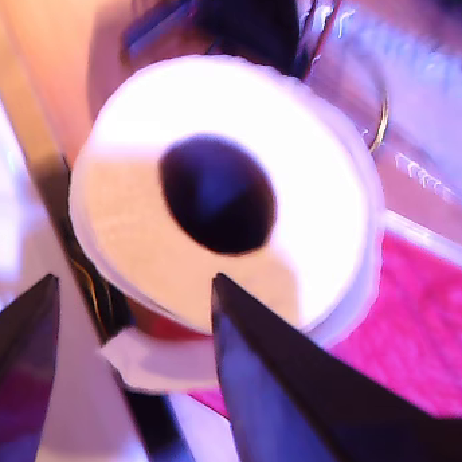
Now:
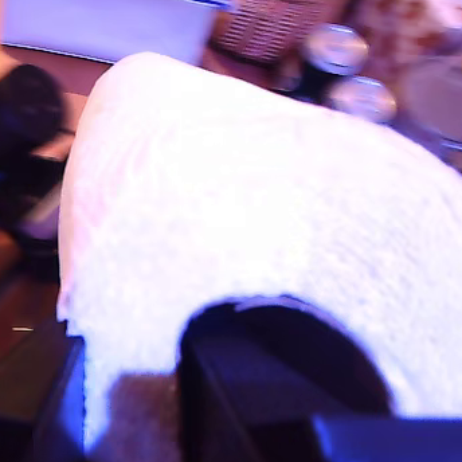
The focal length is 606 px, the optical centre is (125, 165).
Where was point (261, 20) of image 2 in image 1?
out of view
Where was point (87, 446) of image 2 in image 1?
moved
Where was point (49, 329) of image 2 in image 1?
on the gripper
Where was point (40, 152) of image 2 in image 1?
out of view
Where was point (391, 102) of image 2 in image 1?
out of view
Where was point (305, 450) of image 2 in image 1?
on the gripper
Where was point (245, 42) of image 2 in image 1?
out of view
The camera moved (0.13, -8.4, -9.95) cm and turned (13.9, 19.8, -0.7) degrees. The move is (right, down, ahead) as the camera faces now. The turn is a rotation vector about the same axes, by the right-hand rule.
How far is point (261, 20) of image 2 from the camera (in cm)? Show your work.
In image 1: out of view, so can't triangulate
Depth by eye ~ 66.5 cm
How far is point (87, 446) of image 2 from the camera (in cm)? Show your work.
In image 1: it moved, so can't triangulate
Depth by eye ~ 10.0 cm
